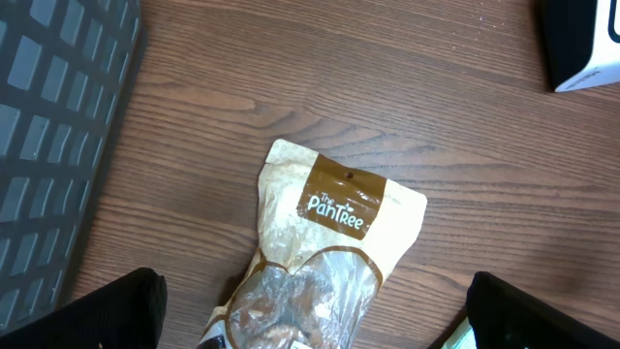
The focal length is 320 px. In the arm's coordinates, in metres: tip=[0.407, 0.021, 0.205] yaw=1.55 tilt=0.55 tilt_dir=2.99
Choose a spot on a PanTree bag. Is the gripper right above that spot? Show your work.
PanTree bag: at (341, 216)
Spot straight below the gripper: (293, 233)
Error right in the image ≈ 0.042 m
Error up in the image ≈ 0.015 m
Image right, in the arm's axes = (cos(yaw), sin(yaw)) = (cos(1.55), sin(1.55)) = (0.021, 1.000)
Image up, in the arm's axes = (-sin(yaw), cos(yaw)) = (-1.000, 0.021)
Move = error right × image right + error up × image up = 0.042 × (0.021, 1.000) + 0.015 × (-1.000, 0.021) = (-0.014, 0.042) m
New position = tip + move = (0.407, 0.021) + (-0.014, 0.042) = (0.393, 0.063) m
Length of the move = √((-0.014)² + 0.042²) = 0.044 m
Lined up (within 0.02 m)? 0.044 ≥ 0.02, so no
